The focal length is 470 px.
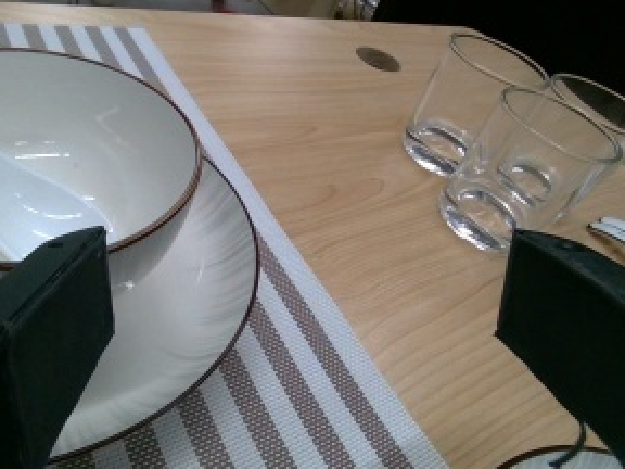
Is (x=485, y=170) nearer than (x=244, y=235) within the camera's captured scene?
No

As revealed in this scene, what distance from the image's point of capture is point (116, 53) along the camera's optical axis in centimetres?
33.6

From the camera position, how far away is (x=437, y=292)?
0.913 ft

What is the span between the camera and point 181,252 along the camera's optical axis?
22.2cm

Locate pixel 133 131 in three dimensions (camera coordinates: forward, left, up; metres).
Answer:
(0.196, 0.078, 0.045)

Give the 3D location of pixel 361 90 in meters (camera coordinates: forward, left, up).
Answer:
(0.427, -0.043, 0.130)

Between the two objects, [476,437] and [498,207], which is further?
[498,207]

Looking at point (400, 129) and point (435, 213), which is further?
point (400, 129)

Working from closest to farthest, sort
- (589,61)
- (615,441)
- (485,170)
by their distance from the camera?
(615,441), (485,170), (589,61)

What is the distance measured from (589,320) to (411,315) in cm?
18.0

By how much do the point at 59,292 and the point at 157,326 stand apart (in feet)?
0.43

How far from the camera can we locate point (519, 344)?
9.7 cm

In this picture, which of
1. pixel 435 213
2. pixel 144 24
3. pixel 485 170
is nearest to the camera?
pixel 485 170

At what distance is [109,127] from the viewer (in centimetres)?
19.8

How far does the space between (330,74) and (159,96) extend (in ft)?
0.87

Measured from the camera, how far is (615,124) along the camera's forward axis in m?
0.34

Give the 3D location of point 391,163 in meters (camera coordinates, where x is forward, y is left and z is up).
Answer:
(0.357, -0.058, 0.053)

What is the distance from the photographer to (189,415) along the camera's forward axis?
0.18 meters

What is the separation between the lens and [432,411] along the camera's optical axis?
0.22 meters

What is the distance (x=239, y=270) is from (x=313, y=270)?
2.40 inches

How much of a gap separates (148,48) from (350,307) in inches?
10.26

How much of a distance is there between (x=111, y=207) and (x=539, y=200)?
0.24 meters

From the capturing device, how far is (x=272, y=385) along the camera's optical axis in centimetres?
20.2
